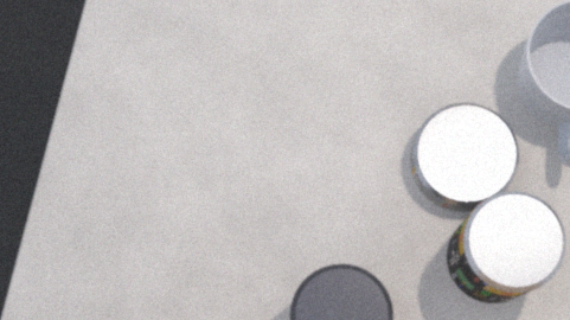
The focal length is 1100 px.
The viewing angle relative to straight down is 12 degrees.
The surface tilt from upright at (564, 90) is 90 degrees.
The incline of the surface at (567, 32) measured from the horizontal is 83 degrees.
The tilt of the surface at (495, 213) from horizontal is 0 degrees.
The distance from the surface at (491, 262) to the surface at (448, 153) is 4.8 in.
